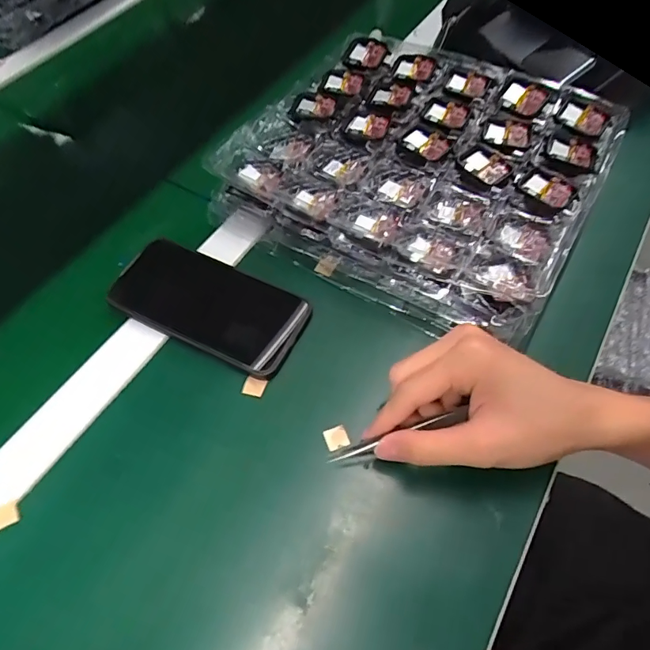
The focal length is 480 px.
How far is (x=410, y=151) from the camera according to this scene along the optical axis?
16.28 inches

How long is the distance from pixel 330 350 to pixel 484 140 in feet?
0.73

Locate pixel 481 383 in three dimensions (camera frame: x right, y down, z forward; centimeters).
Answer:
(9.3, 3.5, 28.3)

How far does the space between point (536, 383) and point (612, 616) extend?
28.2 centimetres

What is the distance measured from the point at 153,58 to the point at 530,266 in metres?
0.90

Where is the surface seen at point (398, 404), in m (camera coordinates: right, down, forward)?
(0.046, 0.050, 0.299)

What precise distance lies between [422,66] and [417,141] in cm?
10.2

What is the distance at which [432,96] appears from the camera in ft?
1.47

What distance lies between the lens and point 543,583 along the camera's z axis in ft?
1.45

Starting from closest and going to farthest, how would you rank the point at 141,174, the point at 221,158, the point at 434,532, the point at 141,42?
the point at 434,532
the point at 221,158
the point at 141,42
the point at 141,174

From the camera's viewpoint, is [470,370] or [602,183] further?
[602,183]

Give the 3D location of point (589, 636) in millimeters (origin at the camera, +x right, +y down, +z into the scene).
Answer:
(231, 272, 416)

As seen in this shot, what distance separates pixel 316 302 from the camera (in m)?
0.40

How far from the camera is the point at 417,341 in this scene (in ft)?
1.27

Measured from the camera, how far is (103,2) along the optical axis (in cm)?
76.3

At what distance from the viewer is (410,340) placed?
15.29 inches

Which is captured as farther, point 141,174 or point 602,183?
point 141,174

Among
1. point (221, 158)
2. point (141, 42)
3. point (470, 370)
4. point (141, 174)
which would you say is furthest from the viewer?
point (141, 174)

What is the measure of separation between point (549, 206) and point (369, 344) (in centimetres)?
17.9

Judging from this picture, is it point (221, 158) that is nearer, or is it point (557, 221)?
point (557, 221)

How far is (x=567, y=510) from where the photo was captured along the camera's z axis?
18.22 inches

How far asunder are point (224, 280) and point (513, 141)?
27.7cm

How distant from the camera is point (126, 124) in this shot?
1.03 m
